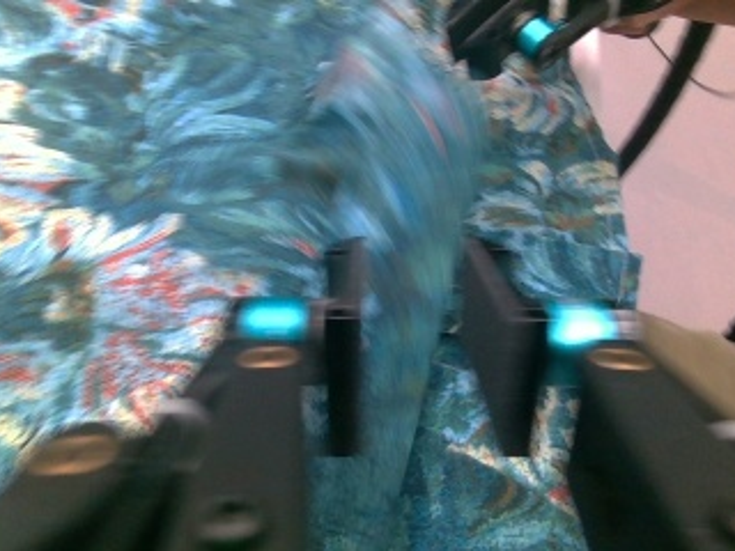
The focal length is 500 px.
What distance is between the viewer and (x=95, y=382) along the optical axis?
14.8cm

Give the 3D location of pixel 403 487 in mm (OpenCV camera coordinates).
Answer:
(10, 61, 144)

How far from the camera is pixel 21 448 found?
13.5 centimetres

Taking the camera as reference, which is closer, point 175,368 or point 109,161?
point 175,368

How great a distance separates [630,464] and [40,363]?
0.158 metres

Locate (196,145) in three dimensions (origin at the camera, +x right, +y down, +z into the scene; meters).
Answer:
(-0.070, -0.053, 0.204)

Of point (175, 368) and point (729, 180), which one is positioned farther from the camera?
point (729, 180)

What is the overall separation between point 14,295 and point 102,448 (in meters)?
0.132

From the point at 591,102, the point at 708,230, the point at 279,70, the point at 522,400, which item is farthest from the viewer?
the point at 708,230

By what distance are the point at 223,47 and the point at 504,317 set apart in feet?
0.709

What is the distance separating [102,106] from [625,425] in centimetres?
22.4

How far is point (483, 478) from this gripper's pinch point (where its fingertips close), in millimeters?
68

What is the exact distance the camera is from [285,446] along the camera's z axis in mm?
57

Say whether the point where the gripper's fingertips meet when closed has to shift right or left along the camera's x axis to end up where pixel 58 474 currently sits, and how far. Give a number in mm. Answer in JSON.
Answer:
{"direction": "left", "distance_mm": 43}

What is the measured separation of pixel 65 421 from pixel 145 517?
10.9cm

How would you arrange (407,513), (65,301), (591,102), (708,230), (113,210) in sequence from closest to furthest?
1. (407,513)
2. (65,301)
3. (113,210)
4. (591,102)
5. (708,230)

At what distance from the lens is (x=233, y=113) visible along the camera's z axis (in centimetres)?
21.7

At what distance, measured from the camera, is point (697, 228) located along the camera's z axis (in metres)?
1.026

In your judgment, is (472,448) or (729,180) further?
(729,180)

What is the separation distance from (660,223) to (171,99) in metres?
1.055

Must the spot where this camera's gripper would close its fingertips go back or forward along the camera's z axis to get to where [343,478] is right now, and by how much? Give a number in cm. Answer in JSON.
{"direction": "forward", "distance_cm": 2.8}

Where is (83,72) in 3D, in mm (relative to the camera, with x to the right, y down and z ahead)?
(-124, -89, 218)

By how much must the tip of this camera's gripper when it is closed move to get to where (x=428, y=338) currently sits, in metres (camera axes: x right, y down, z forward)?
(0.010, 0.014, 0.054)

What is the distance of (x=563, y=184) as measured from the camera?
226 mm

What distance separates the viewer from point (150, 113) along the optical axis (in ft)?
0.690

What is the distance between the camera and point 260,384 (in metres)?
0.068

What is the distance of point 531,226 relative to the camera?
20.8 centimetres
